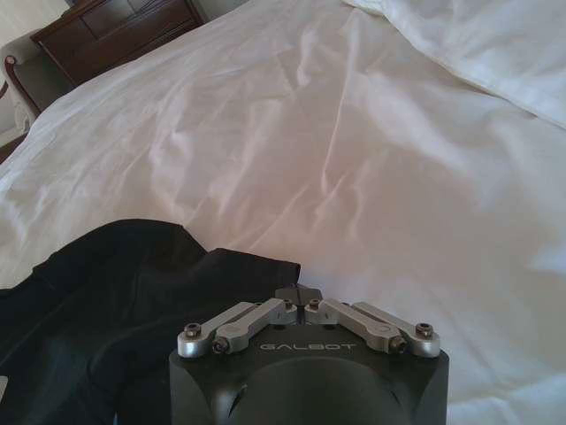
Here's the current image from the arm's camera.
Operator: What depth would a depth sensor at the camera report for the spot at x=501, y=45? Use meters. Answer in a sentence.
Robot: The z-distance from the camera to the spot at x=501, y=45 is 0.299 m.
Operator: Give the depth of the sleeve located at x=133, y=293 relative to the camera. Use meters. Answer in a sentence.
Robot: Looking through the camera, the sleeve located at x=133, y=293 is about 0.298 m away.
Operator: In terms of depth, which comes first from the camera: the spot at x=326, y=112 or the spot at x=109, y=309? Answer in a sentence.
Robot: Between the spot at x=109, y=309 and the spot at x=326, y=112, the nearer to the camera turns out to be the spot at x=109, y=309.
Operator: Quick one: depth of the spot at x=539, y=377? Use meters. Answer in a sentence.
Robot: Measured from the camera, the spot at x=539, y=377 is 0.157 m away.
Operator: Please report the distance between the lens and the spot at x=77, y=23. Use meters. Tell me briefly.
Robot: The depth at the spot at x=77, y=23 is 2.452 m.
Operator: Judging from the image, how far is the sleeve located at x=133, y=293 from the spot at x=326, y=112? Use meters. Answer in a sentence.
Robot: distance from the sleeve located at x=133, y=293 to the spot at x=326, y=112 is roughly 0.291 m
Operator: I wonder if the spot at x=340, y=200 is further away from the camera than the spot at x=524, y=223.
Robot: Yes
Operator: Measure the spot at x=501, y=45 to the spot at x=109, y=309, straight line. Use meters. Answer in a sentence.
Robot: The 3D distance between the spot at x=501, y=45 and the spot at x=109, y=309 comes to 0.412 m.
